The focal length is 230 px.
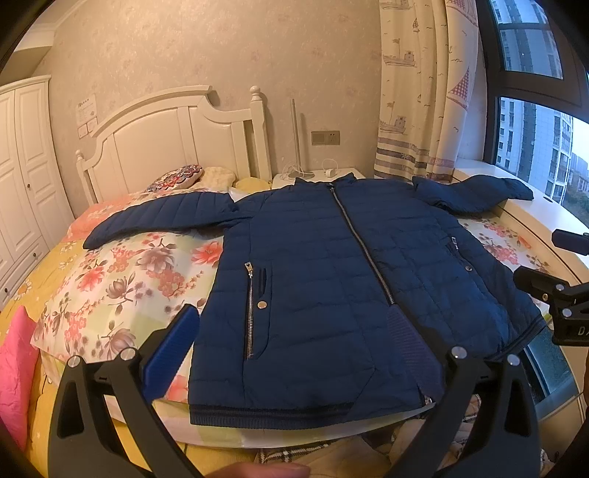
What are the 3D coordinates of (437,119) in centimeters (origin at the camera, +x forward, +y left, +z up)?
(63.4, -53.4, 46.5)

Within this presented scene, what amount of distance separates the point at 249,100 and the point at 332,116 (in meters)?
0.52

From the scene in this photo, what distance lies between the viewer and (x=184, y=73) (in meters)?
1.00

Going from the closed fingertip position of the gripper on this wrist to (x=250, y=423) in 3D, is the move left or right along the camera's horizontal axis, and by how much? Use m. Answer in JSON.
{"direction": "left", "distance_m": 0.046}

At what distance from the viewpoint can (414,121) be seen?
2.873 feet

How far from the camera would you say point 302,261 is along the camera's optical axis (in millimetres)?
407

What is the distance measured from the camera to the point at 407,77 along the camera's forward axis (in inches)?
32.81

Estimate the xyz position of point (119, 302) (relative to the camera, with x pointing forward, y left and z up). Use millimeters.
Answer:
(329, 332, -112)

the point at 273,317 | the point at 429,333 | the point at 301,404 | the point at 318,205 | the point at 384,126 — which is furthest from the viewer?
the point at 384,126

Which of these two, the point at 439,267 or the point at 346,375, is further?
the point at 439,267

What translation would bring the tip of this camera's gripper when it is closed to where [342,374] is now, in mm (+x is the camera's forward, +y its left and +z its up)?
(96, -55, -114)

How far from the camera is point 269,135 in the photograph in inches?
51.29

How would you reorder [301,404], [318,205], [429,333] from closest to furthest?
[429,333]
[301,404]
[318,205]

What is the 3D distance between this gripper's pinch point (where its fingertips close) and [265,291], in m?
0.23

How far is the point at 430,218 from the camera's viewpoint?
46.5cm

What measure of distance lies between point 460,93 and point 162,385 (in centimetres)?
98.2

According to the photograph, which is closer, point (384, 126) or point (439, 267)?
point (439, 267)

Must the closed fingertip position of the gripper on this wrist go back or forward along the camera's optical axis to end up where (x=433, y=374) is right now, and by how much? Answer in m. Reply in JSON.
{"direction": "back", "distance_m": 0.069}

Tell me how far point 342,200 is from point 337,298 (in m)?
0.33

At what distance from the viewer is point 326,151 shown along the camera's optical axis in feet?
4.55

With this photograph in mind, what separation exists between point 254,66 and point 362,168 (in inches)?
38.72

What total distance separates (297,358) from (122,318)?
317mm

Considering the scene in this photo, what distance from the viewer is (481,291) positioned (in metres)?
0.29

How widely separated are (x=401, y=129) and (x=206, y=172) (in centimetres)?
111.3

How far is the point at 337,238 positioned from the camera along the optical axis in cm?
45.6

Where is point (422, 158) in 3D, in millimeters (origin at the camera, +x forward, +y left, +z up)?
(899, -602, 401)
